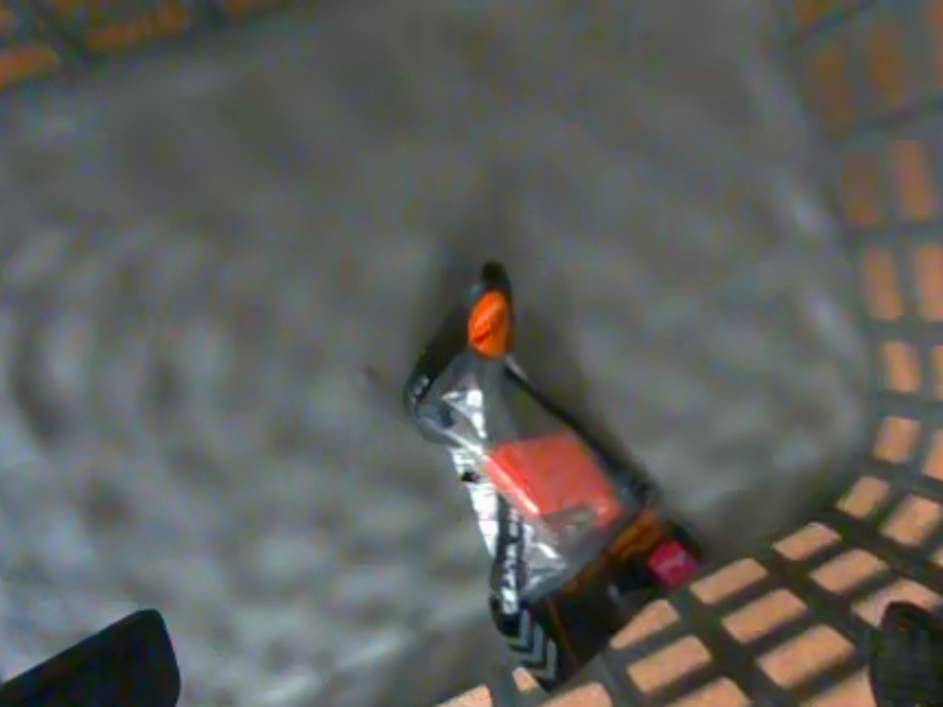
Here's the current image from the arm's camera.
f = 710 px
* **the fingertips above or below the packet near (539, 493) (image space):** below
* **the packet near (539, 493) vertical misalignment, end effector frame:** 0.06 m down
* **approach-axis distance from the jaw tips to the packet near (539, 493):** 0.13 m
